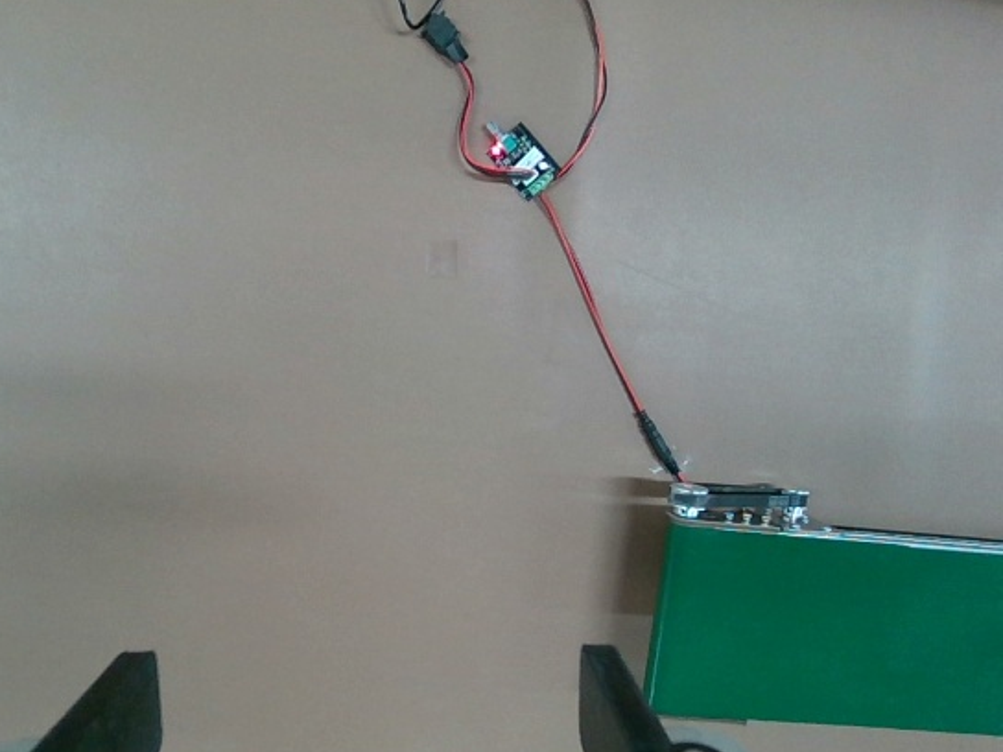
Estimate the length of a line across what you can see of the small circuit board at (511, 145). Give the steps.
Real size ~ 6.2 cm
Edges: (494, 123), (544, 187)
Size in the image = sqrt((544 - 494)**2 + (187 - 123)**2) = 81 px
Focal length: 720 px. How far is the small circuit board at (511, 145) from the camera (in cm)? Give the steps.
Distance from the camera = focal length * real size / size in the image = 720 * 6.2 / 81 = 55.1 cm
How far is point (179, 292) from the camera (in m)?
0.548
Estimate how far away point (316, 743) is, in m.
0.602
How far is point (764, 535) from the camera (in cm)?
52.7
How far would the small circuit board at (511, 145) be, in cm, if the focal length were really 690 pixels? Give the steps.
Distance from the camera = focal length * real size / size in the image = 690 * 6.2 / 81 = 52.8 cm
